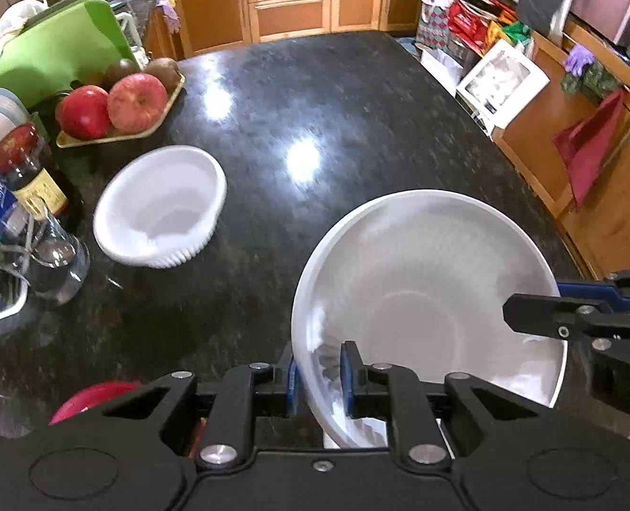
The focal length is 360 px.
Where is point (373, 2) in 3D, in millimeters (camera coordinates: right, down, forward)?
(424, -1910, 2140)

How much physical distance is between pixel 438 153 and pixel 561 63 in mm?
1301

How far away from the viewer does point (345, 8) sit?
84.58 inches

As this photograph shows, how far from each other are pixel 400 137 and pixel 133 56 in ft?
1.56

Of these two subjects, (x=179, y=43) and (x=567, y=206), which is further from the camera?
(x=179, y=43)

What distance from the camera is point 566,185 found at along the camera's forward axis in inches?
51.32

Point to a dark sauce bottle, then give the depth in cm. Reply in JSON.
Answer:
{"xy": [29, 166], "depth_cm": 25.8}

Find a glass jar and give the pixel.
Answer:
(44, 258)

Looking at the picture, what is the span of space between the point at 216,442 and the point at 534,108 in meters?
1.79

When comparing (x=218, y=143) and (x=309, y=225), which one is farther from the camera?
(x=218, y=143)

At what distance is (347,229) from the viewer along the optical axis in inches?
5.88

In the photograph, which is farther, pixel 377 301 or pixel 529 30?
pixel 529 30

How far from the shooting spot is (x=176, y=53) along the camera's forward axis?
208.1 centimetres

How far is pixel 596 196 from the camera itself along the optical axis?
3.764ft

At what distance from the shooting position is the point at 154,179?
1.049ft

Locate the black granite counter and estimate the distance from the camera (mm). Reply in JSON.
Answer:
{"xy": [322, 100], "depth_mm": 439}

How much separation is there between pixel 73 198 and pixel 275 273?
0.26m

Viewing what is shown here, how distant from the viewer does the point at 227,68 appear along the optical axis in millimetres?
490

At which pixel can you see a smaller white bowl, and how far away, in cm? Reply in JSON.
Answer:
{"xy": [161, 205], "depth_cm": 33.6}

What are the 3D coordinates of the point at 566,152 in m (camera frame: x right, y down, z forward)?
(1.075, -0.457, 1.199)

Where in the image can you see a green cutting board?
[44,62]

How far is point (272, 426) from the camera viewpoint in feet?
0.81
